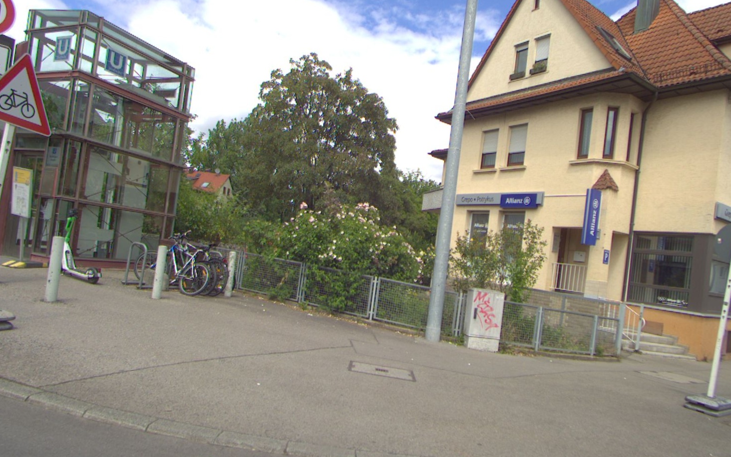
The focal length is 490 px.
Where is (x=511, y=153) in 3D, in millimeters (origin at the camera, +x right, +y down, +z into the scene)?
(5297, -2604, 17887)

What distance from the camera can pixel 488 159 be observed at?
19227mm

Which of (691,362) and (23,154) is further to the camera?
(691,362)

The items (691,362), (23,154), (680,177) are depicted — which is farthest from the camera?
(680,177)

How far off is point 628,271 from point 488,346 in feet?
27.8

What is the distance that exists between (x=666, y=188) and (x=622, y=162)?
148 cm

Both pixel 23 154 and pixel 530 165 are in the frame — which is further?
pixel 530 165

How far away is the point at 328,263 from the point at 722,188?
1149 centimetres

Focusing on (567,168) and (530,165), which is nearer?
(567,168)

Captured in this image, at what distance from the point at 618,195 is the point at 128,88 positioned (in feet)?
44.4

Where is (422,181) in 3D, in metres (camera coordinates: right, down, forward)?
(8.33, -6.61, 72.37)

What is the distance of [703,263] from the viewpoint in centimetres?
1368

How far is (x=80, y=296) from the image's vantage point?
7350 millimetres

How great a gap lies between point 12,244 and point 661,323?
16.7 metres

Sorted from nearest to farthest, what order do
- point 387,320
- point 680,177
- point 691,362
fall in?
point 387,320
point 691,362
point 680,177

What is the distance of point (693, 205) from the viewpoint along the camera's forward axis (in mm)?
14058

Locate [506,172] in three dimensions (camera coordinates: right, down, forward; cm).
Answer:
(508, -194, 1785)

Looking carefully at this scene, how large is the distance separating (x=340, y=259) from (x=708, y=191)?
35.9ft

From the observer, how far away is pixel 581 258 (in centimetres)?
1656

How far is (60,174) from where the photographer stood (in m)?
9.75

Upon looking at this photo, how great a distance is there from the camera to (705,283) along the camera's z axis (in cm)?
1359

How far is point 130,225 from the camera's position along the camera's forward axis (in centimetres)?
1146

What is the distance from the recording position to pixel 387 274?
10533 mm
